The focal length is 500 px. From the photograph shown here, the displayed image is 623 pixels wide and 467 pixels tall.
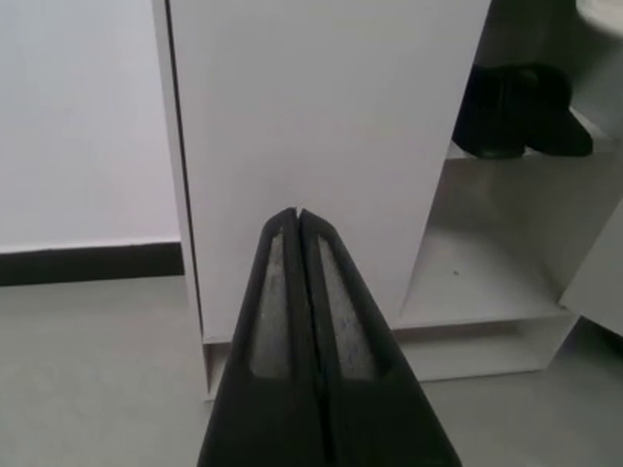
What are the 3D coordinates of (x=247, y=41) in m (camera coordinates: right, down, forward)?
(-0.040, -0.119, 0.310)

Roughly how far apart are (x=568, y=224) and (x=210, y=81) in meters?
0.444

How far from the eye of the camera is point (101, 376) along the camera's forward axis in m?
0.595

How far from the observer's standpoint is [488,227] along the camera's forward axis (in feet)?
2.241

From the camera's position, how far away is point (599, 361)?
0.699 metres

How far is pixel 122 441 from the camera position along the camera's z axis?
0.537m

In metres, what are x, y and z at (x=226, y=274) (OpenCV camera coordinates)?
(-0.076, 0.036, 0.433)

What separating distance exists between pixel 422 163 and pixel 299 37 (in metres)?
0.146

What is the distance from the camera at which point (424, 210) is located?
1.443 feet

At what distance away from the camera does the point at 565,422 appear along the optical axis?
62.6 cm

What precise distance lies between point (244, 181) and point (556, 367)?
20.60 inches

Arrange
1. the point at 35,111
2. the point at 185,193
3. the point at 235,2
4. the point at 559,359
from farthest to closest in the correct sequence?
the point at 559,359 > the point at 35,111 > the point at 185,193 > the point at 235,2

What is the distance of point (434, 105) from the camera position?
14.76 inches

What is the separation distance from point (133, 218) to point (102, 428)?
0.888ft

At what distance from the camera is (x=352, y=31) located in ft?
1.062

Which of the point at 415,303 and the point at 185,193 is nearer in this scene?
the point at 185,193

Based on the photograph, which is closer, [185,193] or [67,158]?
[185,193]
